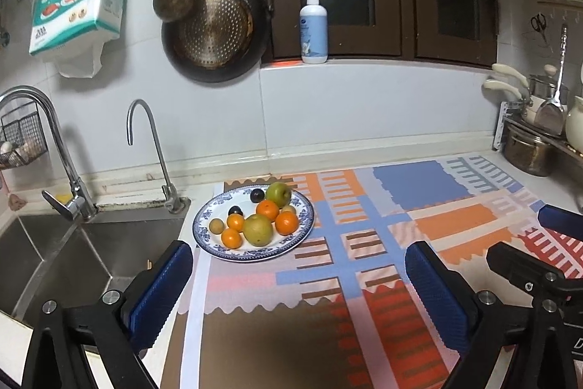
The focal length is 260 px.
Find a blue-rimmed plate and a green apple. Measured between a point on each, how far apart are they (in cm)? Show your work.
Blue-rimmed plate: at (218, 207), depth ≈ 49.5 cm
Green apple: at (279, 194), depth ≈ 47.4 cm
Difference across the image ≈ 12.8 cm
Depth difference = 49.5 − 47.4 = 2.1 cm
Distance = √(difference across the image² + depth difference²) = √(12.8² + 2.1²) = 13.0 cm
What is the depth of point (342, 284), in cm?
32.7
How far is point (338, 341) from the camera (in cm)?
25.0
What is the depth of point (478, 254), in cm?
33.4
